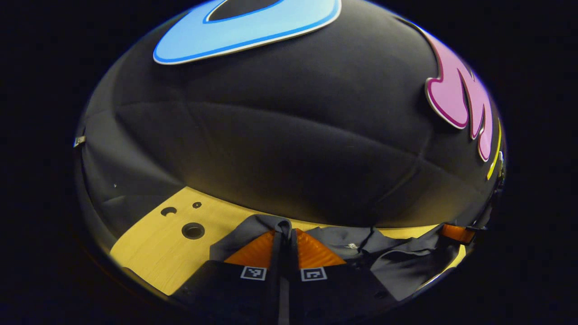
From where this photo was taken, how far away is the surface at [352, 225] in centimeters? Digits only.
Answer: 28.0
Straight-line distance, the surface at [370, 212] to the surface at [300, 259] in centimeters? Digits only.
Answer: 21.6
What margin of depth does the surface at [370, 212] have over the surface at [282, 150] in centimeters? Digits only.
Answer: 5.9
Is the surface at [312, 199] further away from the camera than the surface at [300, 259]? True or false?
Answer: true
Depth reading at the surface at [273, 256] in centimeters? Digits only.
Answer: 8.3
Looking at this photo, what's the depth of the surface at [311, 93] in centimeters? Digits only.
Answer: 12.2
